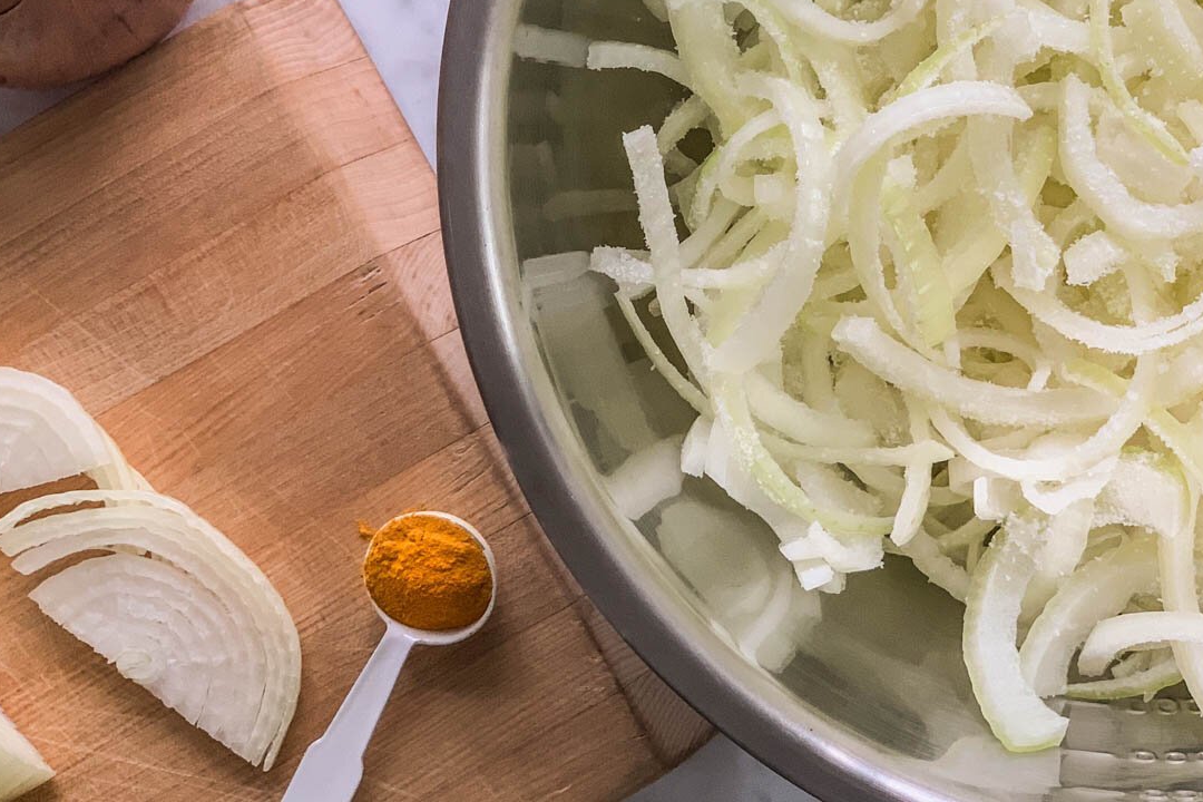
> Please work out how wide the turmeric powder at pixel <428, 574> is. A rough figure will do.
0.03 m
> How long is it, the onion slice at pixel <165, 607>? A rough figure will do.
0.07 m
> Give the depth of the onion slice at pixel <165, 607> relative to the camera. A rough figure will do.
0.36 m
